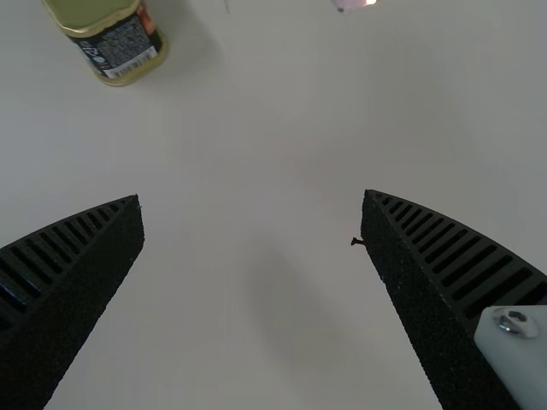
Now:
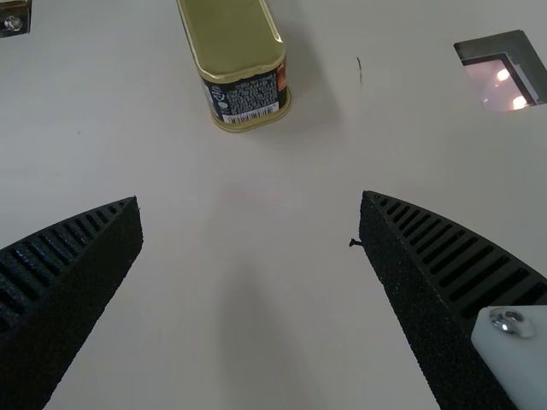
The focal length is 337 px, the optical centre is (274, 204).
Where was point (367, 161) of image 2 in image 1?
[249, 82]
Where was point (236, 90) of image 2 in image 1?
[105, 40]
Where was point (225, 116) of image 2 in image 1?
[107, 71]
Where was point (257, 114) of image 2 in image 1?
[138, 63]
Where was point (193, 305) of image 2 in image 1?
hidden
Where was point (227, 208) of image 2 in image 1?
[135, 155]
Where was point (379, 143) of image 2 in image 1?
[256, 62]
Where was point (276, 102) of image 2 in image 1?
[151, 47]
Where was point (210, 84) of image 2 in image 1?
[78, 40]
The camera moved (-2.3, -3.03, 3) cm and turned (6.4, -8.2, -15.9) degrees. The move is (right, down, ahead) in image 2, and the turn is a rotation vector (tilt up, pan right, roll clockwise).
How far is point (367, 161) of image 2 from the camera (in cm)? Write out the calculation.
Same point in image 1: (249, 82)
Lens distortion: small
Corrected for the turn = (249, 82) rotated by (-6.4, 8.2, 15.9) degrees = (325, 127)
Disparity in x = 325 - 367 = -42 px
Pixels from centre = 325 - 274 = 51 px
Depth = (focal length * move right - pixels from centre * move ahead) / disparity = (337 * (-2.3) - 51 * 3) / (-42) = (-775.1 - 153) / (-42) = -928.1 / (-42) = 22.1 cm
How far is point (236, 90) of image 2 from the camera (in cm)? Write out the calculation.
Same point in image 1: (105, 40)
Lens distortion: small
Corrected for the turn = (105, 40) rotated by (-6.4, 8.2, 15.9) degrees = (208, 61)
Disparity in y = 61 - 90 = -29 px
Pixels from centre = 61 - 204 = -143 px
Depth = (focal length * move down - pixels from centre * move ahead) / disparity = (337 * (-3.03) - (-143) * 3) / (-29) = (-1021.11 - (-429)) / (-29) = -592.11 / (-29) = 20.4 cm
